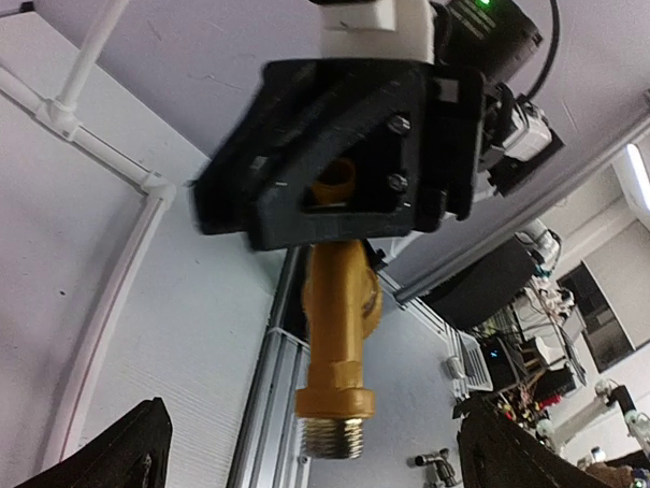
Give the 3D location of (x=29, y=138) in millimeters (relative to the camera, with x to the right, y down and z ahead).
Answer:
(-390, -138, 359)

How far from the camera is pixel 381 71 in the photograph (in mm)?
108

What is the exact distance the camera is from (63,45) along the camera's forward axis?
0.486m

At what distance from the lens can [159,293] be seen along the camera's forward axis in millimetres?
409

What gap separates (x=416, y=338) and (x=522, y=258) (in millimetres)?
932

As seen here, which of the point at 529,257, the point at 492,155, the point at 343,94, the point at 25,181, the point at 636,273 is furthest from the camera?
the point at 636,273

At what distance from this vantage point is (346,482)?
42.9 centimetres

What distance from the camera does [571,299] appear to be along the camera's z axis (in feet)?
7.777

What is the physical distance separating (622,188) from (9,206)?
595.7 cm

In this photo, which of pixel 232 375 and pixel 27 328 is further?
pixel 232 375

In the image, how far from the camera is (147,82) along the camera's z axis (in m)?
0.579

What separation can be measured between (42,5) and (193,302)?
68.6 centimetres

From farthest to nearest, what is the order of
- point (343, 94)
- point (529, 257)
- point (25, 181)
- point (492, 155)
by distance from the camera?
point (529, 257) → point (25, 181) → point (492, 155) → point (343, 94)

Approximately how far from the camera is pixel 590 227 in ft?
15.030

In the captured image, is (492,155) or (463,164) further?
(492,155)

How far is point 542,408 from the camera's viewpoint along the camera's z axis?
3.696 meters

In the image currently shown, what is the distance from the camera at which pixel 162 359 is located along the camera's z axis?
364 mm

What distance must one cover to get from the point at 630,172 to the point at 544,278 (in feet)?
9.403

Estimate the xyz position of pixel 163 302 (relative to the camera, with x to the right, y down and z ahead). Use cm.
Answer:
(-19.3, 7.1, 40.7)

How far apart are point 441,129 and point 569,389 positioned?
504.2 centimetres

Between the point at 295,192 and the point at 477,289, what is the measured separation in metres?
1.515

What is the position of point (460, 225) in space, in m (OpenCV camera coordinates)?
(0.280, -0.038, 0.723)
